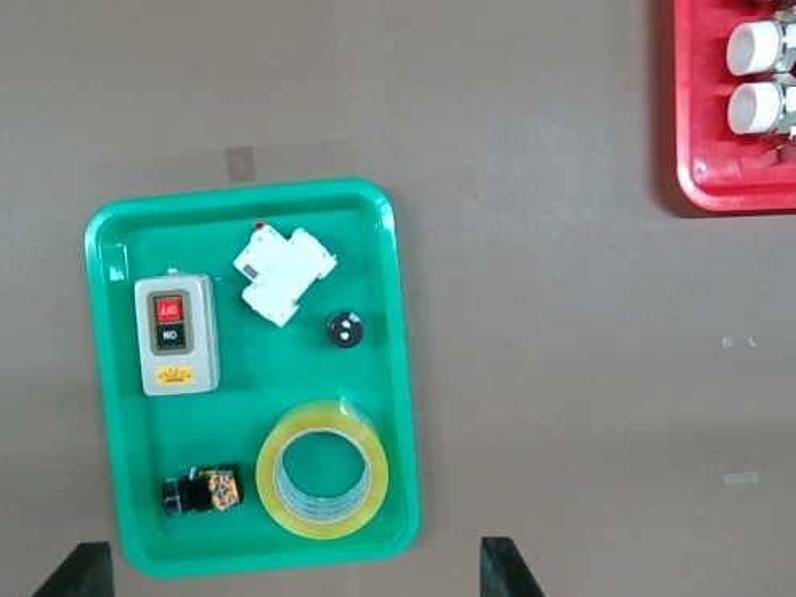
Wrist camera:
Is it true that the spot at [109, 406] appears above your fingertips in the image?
yes
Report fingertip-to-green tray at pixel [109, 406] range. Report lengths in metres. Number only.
0.405
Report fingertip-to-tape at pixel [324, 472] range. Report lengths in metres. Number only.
0.407
